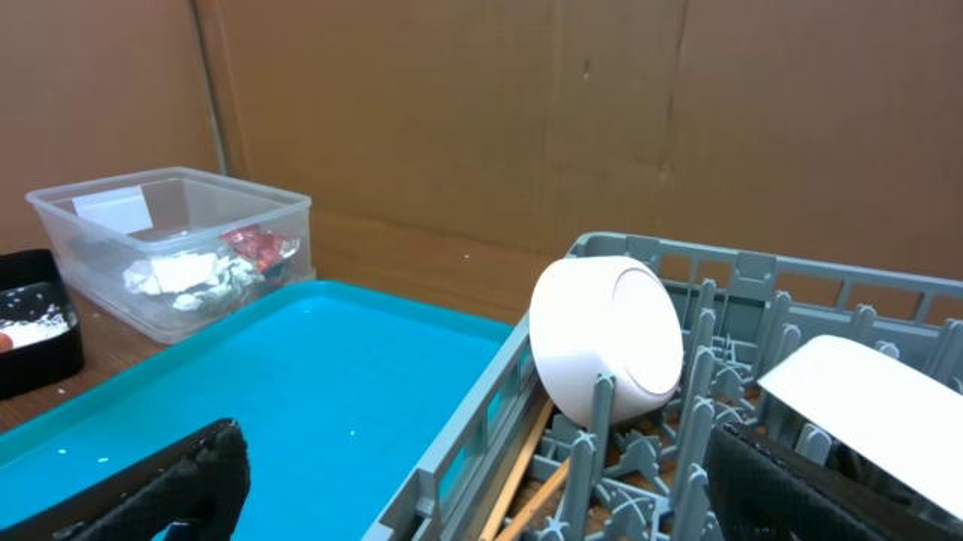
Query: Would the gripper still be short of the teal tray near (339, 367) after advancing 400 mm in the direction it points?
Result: no
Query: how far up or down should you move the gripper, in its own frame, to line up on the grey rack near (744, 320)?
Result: 154 mm down
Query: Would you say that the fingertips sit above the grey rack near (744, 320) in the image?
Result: no
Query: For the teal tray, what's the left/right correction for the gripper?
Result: 125 mm to the left
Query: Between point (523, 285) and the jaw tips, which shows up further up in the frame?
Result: point (523, 285)
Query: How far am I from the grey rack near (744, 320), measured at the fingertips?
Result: 421 mm
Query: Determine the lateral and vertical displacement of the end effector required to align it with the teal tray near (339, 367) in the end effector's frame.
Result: 125 mm to the left / 191 mm down
